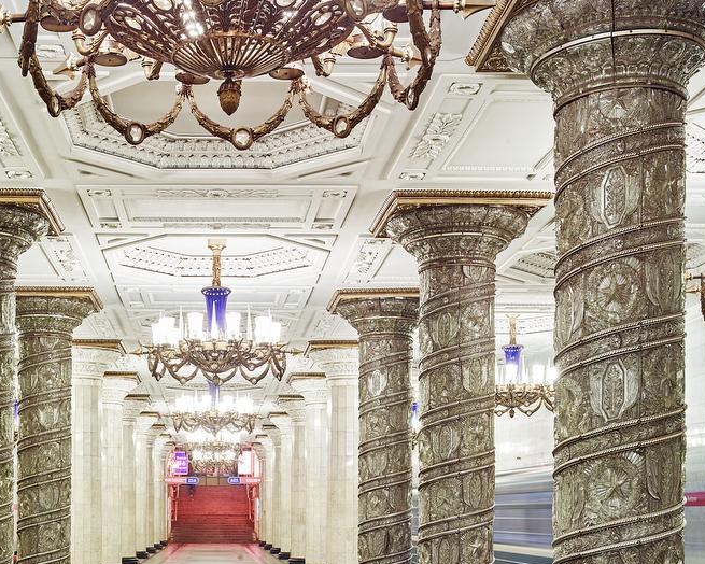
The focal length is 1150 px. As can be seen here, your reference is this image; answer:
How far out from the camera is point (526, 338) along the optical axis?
21.7 m

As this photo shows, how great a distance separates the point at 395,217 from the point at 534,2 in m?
4.59

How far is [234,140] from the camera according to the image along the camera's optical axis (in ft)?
13.7

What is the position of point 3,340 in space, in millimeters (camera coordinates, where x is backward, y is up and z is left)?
(-10523, -552, 3274)

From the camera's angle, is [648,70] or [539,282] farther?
[539,282]

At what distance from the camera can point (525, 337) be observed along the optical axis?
2157cm

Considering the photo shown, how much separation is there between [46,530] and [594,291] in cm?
1032

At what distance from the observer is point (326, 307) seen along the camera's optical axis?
17.0 metres

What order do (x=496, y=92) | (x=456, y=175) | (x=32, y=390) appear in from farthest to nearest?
(x=32, y=390), (x=456, y=175), (x=496, y=92)

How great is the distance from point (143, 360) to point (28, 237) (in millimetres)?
11900

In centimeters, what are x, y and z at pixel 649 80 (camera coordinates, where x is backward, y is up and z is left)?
(-660, 111, -162)

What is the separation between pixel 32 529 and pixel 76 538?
4558 millimetres

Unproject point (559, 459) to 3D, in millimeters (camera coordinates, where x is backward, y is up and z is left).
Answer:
(-6692, -1004, -1157)

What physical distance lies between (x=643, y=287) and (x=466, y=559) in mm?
4739

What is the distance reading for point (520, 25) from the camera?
6.77m

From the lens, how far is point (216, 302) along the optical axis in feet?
45.0

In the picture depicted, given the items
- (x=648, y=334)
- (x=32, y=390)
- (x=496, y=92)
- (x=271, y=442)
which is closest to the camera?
(x=648, y=334)

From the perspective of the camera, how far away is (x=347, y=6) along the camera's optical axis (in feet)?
12.6

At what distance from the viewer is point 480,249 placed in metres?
10.9

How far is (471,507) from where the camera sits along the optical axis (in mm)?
10408

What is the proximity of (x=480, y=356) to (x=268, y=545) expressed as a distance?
3023 cm

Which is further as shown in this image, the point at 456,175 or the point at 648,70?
the point at 456,175

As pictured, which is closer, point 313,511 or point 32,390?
point 32,390
